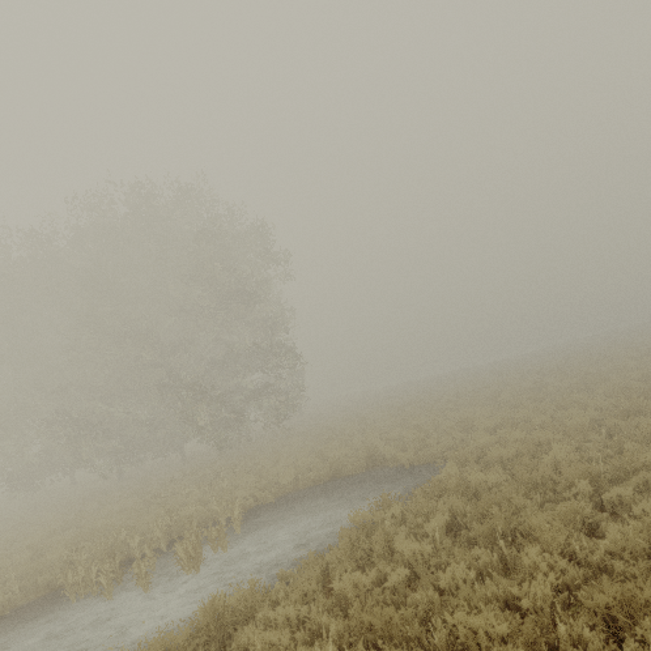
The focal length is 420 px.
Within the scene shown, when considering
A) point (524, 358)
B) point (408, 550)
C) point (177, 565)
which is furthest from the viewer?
point (524, 358)

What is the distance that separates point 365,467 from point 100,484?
19163mm

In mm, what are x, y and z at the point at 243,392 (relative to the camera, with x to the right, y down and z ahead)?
(-4900, 4136, 24769)

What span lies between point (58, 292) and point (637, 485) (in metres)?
26.5

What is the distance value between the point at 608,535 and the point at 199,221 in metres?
27.1

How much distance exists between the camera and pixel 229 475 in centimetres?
1817

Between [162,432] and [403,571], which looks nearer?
[403,571]

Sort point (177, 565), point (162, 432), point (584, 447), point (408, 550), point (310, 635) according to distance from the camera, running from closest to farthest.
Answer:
point (310, 635), point (408, 550), point (177, 565), point (584, 447), point (162, 432)

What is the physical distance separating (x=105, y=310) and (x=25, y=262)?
7.74 meters

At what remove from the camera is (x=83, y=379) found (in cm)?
2335

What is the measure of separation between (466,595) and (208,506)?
33.5 ft

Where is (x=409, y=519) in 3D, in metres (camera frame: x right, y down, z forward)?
(1.62, 3.75, 7.72)

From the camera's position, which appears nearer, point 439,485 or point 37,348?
point 439,485

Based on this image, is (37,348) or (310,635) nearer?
(310,635)

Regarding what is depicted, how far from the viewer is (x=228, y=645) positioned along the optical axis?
543 cm

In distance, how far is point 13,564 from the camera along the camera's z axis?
38.0 ft

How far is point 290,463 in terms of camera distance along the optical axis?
621 inches

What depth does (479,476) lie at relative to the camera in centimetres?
844

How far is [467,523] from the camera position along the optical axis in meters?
7.29

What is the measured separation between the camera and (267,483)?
15.1m

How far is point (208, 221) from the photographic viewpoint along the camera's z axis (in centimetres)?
2705

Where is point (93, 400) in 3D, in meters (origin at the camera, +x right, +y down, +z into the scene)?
(-12.76, 4.23, 22.73)
